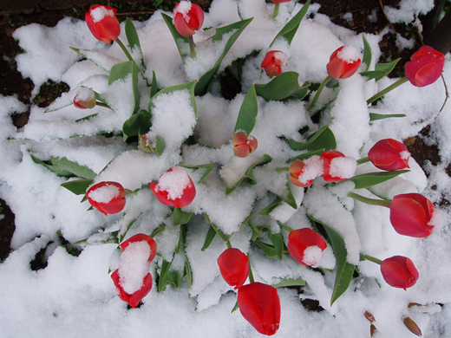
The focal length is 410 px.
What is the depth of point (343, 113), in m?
0.590
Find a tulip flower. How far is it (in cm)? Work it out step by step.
Pixel: (339, 68)
Endpoints: (309, 109), (356, 48)
Size in the image = √((356 − 309)² + (109 − 48)²) = 77 px
Actual size ≈ 9.4 cm
Depth = focal length × actual size ÷ size in the image = 410 × 9.4 ÷ 77 = 50.1 cm
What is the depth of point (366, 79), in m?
0.622
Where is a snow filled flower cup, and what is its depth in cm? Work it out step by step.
Pixel: (134, 269)
Endpoints: (128, 304), (141, 233)
Size in the image = √((141 − 128)² + (304 − 233)²) = 72 px
Actual size ≈ 8.1 cm
Depth = focal length × actual size ÷ size in the image = 410 × 8.1 ÷ 72 = 46.1 cm
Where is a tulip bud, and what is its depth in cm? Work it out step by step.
Pixel: (414, 215)
Endpoints: (390, 206), (441, 225)
Size in the image = √((441 − 390)² + (225 − 206)²) = 54 px
Actual size ≈ 5.8 cm
Depth = focal length × actual size ÷ size in the image = 410 × 5.8 ÷ 54 = 44.0 cm
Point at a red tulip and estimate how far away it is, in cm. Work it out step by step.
Pixel: (260, 307)
Endpoints: (248, 284), (273, 334)
Size in the image = √((273 − 248)² + (334 − 284)²) = 56 px
Actual size ≈ 6.1 cm
Depth = focal length × actual size ÷ size in the image = 410 × 6.1 ÷ 56 = 44.7 cm
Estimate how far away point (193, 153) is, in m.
0.614
